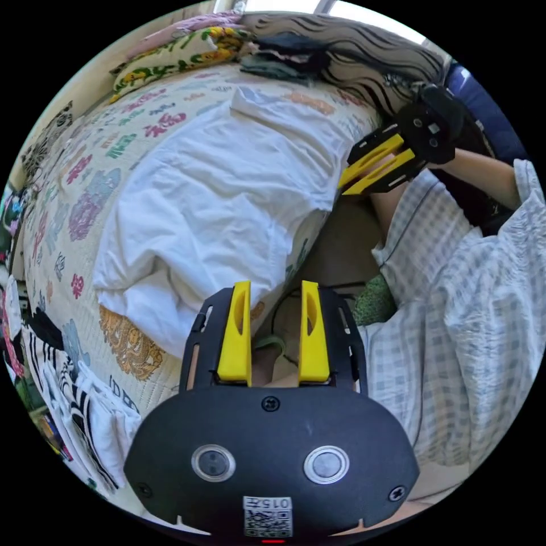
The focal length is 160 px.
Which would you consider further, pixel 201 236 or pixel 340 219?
pixel 340 219

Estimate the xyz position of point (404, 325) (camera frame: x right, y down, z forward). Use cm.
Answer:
(20.1, 7.3, 19.7)

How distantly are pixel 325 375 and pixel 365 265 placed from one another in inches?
43.55

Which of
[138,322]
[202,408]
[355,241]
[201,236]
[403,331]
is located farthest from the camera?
[355,241]

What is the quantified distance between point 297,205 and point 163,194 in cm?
27.1

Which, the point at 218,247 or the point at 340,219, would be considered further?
the point at 340,219

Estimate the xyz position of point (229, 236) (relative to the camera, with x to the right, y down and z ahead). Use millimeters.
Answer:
(-78, -71, 259)

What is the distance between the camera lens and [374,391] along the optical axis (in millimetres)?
158

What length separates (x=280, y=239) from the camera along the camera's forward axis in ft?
0.907

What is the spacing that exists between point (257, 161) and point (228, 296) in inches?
12.37

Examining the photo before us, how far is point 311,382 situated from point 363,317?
0.287 meters

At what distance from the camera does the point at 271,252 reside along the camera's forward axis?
10.66 inches

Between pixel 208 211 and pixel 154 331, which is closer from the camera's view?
pixel 154 331

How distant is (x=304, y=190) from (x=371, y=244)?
39.23 inches

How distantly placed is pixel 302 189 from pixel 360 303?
265 millimetres

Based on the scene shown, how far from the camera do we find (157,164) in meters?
0.247

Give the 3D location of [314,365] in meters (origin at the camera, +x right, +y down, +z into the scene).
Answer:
(0.018, 0.039, 0.065)

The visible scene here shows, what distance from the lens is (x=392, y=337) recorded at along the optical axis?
0.643 ft

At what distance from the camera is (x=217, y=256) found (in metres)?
0.251

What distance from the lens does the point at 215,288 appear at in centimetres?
24.2

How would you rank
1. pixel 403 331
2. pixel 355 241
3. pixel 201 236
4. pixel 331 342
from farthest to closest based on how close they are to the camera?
1. pixel 355 241
2. pixel 201 236
3. pixel 403 331
4. pixel 331 342

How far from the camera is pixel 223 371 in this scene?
6.2 cm

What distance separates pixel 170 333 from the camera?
17.2cm
